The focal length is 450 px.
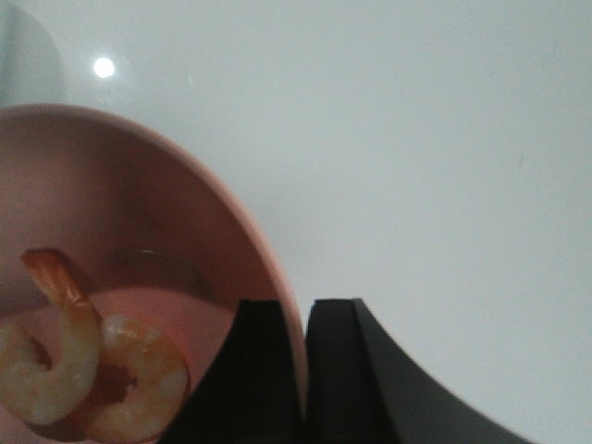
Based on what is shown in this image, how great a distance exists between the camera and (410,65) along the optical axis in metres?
0.319

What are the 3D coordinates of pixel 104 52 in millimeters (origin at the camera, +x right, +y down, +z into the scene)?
(-117, -99, 285)

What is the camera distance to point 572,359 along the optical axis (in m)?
0.300

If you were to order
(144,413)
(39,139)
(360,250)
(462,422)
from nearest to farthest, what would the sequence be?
(462,422) → (39,139) → (144,413) → (360,250)

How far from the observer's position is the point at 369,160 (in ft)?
0.991

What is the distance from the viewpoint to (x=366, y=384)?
78 millimetres

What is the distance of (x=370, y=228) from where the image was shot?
0.294 meters

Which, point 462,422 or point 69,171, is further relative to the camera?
point 69,171

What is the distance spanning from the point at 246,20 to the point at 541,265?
0.256m

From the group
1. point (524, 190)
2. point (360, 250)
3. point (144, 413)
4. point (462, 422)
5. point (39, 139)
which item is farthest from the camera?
point (524, 190)

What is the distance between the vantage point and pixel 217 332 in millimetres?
155

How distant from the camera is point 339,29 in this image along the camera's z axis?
0.314m

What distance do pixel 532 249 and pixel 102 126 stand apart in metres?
0.285

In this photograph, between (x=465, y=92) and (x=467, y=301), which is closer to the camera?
(x=467, y=301)

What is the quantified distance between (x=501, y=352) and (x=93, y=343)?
24.8 centimetres

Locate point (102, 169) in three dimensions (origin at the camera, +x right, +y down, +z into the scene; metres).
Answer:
(-0.058, -0.013, 0.139)

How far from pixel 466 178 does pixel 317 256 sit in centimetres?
11.8

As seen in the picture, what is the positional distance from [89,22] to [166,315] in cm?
21.5

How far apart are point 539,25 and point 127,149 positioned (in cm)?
33.4

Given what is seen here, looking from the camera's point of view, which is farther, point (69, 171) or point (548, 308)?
point (548, 308)

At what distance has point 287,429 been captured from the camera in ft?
0.219

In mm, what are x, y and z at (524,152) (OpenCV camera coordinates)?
(162, -42, 323)

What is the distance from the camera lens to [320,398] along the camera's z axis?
0.246ft
